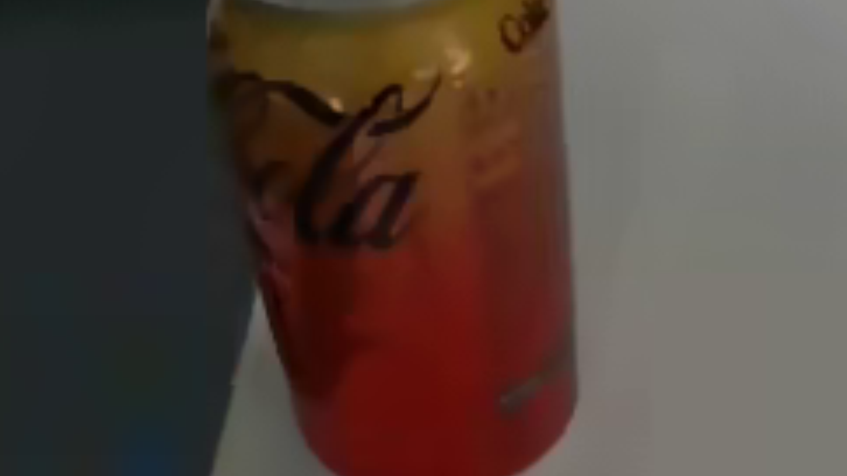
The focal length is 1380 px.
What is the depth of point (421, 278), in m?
0.27
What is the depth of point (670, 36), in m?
0.46
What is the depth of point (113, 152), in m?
1.95
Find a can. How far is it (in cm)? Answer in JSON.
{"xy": [390, 99], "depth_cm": 24.4}
